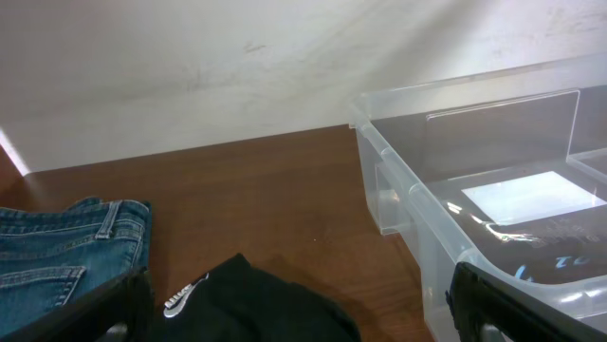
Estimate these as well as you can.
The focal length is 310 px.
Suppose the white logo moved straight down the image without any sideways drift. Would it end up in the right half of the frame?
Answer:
no
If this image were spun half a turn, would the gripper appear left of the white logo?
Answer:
yes
